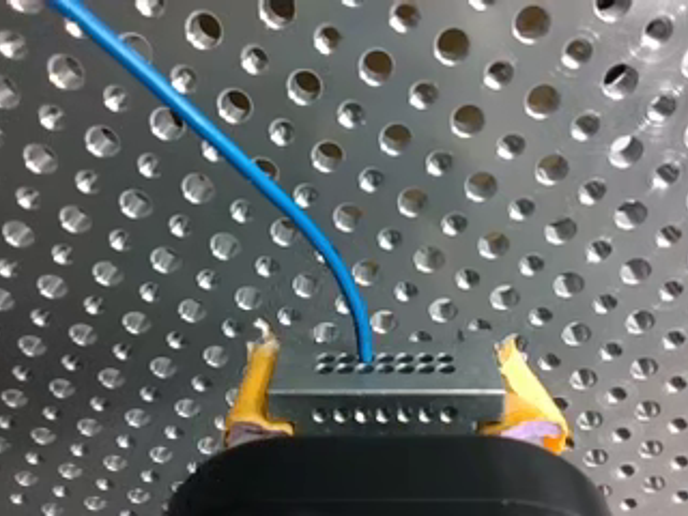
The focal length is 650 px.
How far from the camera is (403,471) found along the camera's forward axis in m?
0.09

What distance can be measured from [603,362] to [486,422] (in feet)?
0.37

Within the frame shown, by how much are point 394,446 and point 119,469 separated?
20.4 centimetres

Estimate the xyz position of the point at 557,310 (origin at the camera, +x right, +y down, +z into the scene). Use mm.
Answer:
(70, 17, 208)

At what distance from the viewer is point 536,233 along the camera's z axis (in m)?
0.19

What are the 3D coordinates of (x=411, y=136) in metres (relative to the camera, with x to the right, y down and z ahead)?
(0.019, -0.034, 0.181)

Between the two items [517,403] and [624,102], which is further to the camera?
[624,102]

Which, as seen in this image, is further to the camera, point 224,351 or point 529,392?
point 224,351

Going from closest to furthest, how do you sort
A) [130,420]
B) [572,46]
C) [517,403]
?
[517,403], [572,46], [130,420]

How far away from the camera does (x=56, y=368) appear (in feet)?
0.77

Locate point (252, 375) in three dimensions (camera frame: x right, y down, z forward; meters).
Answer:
(-0.019, 0.024, 0.135)

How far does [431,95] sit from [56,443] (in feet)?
0.64

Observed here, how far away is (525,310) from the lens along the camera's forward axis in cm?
20.9

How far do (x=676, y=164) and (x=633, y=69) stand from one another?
0.03 m

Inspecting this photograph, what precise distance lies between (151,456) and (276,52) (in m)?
0.17

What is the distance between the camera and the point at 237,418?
0.12 meters

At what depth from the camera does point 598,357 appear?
0.22 metres

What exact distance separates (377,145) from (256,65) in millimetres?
39

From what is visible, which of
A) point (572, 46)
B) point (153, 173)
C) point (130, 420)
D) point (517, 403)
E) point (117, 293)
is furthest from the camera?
point (130, 420)

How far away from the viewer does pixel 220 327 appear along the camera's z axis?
221 millimetres

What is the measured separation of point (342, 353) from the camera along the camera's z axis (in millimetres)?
133

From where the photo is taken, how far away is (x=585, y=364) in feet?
0.72

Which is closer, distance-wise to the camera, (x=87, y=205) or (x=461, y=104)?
(x=461, y=104)
